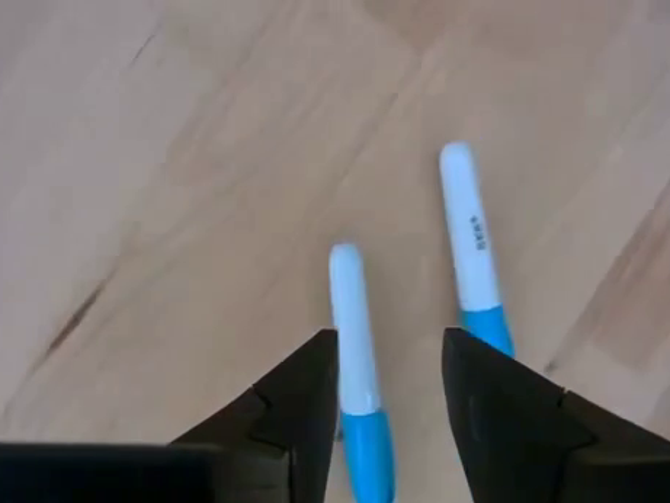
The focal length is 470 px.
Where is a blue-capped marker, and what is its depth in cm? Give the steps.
Location: (471, 247)
Opposite edges: (452, 255), (492, 247)
Span in pixels = sqrt((492 - 452)^2 + (255 - 247)^2) = 41 px
Actual span ≈ 1.2 cm
Depth = focal length * actual span / span in pixels = 470 * 1.2 / 41 = 13.8 cm
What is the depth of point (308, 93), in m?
0.14
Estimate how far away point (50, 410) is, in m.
0.14
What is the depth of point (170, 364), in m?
0.14
